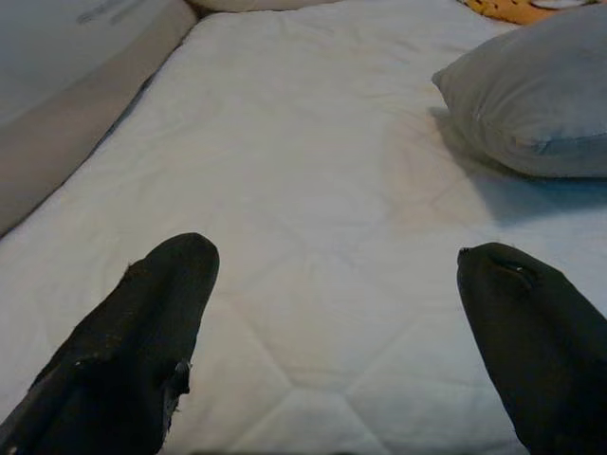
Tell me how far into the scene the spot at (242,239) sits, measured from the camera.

38.3 centimeters

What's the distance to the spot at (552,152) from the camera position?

31.9 centimeters

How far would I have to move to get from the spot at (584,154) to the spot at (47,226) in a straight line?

52.5 centimeters

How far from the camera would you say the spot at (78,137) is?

51.3 centimeters

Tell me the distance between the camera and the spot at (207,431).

29.8 centimeters

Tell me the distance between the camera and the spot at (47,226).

41.3 centimeters

